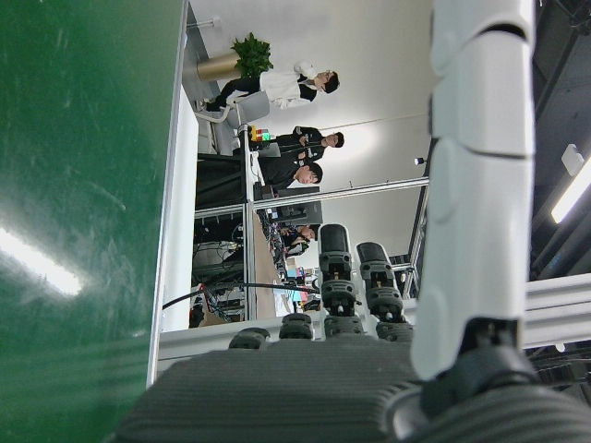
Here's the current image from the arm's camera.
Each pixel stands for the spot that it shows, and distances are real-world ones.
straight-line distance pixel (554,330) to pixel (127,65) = 45.7 centimetres.
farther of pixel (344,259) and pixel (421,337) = Pixel (344,259).
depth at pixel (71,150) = 23.7 centimetres.
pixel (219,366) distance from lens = 10.6 centimetres.
